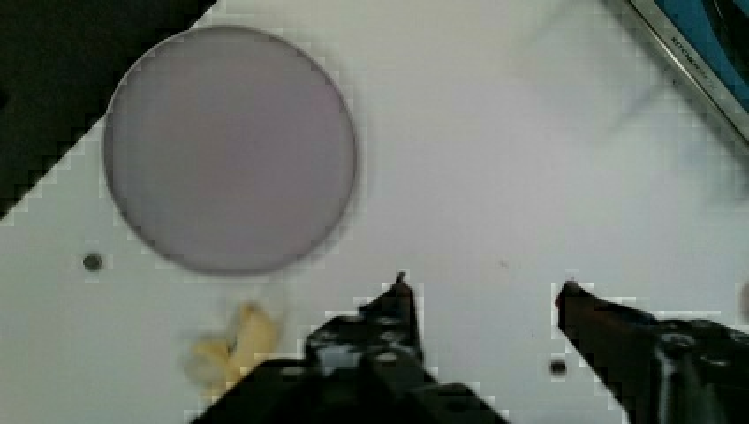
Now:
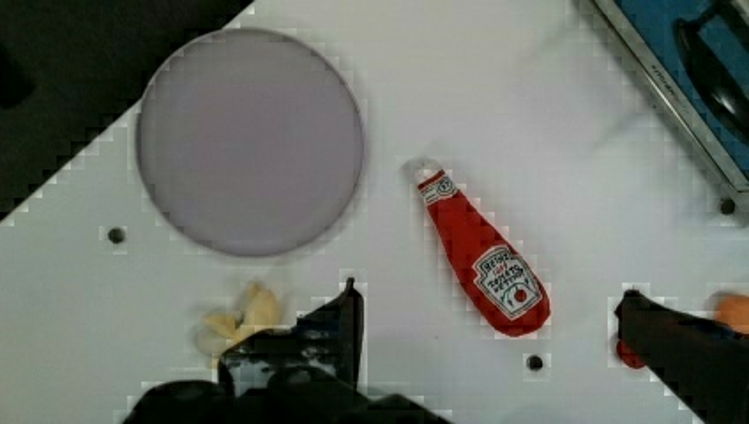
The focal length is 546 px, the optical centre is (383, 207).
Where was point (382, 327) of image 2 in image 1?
hidden
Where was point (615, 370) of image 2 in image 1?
hidden
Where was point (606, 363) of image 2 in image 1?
hidden
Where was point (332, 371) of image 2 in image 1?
on the gripper
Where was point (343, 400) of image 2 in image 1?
on the gripper
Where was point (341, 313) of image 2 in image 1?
on the gripper
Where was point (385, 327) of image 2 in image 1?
hidden
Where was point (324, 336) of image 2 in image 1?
on the gripper
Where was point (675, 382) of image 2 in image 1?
on the gripper
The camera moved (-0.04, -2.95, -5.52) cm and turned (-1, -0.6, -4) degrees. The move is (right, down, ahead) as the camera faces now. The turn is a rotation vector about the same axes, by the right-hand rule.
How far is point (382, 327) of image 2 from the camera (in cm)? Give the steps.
Match in image 1: hidden, so can't triangulate
Depth: about 57.7 cm
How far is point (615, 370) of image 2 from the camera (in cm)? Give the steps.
Match in image 1: hidden, so can't triangulate
Depth: about 57.5 cm
